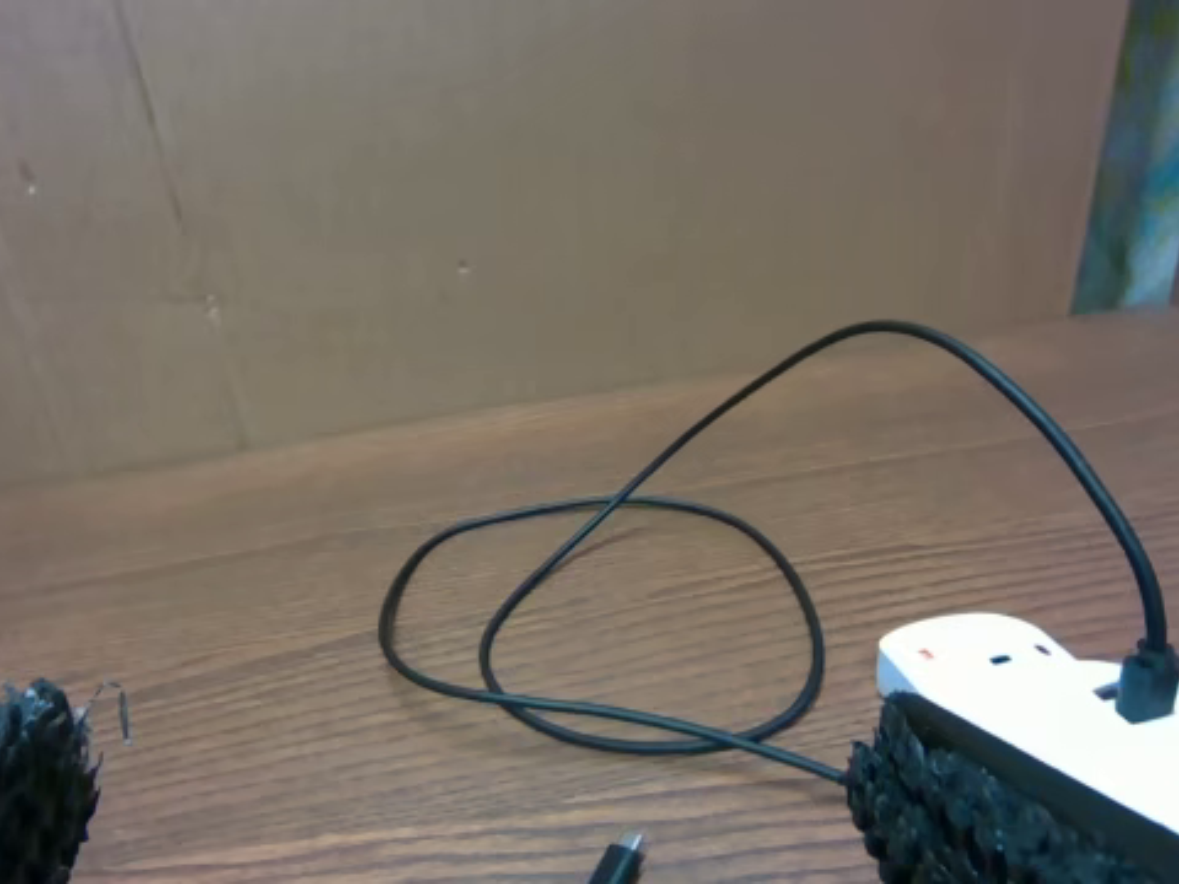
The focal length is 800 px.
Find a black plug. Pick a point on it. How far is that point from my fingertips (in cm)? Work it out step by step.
Where the fingertips would meet: pixel (487, 730), depth ~ 9.5 cm
Black plug: pixel (1153, 666), depth ~ 14.9 cm
Ahead = object depth - fingertip depth = 14.9 - 9.5 = 5.4 cm
Right of the fingertips ~ 12.5 cm
Down from the fingertips ~ 0.8 cm
Distance = sqrt(ahead**2 + right**2 + down**2) = sqrt(5.4**2 + 12.5**2 + 0.8**2) = 13.6 cm
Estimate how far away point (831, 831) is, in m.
0.266
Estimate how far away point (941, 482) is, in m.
0.439
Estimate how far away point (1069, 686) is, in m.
0.164
